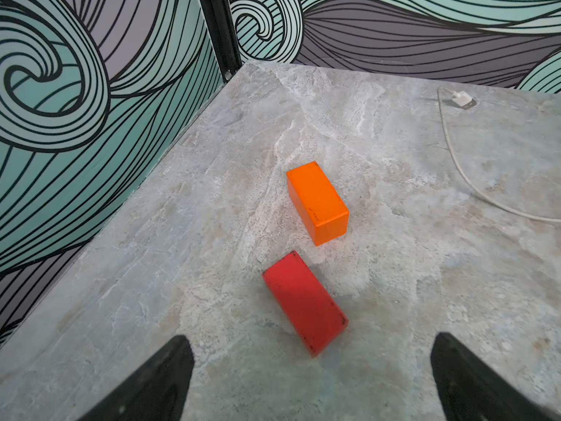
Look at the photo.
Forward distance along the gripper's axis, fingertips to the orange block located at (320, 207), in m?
I'd say 0.104 meters.

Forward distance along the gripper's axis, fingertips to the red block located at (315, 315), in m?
I'd say 0.048 meters.

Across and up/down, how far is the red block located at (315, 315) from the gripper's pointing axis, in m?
You'd move 0.004 meters right and 0.041 meters down.

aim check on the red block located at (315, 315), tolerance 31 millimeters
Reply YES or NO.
NO.

